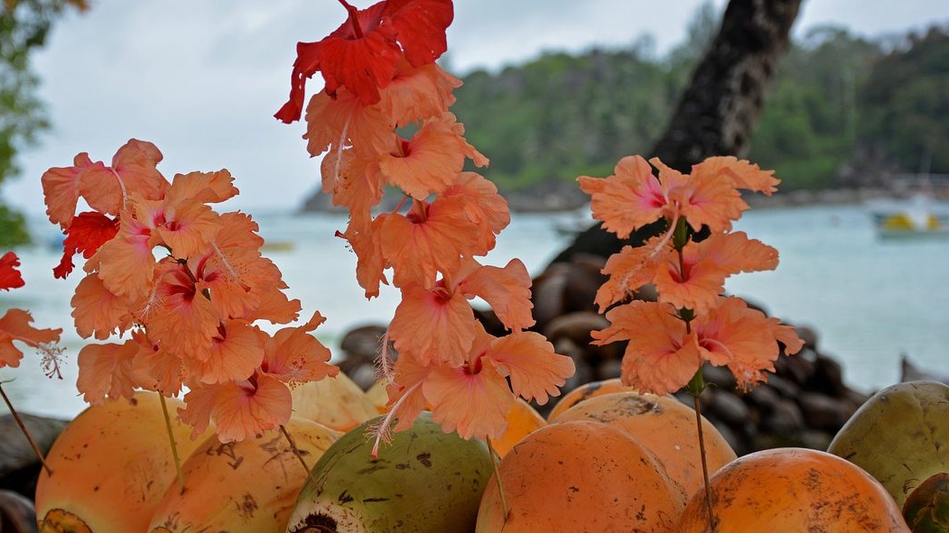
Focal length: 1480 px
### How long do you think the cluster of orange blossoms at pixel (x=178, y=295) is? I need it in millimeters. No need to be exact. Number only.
225

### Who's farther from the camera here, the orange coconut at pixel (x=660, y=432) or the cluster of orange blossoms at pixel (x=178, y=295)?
orange coconut

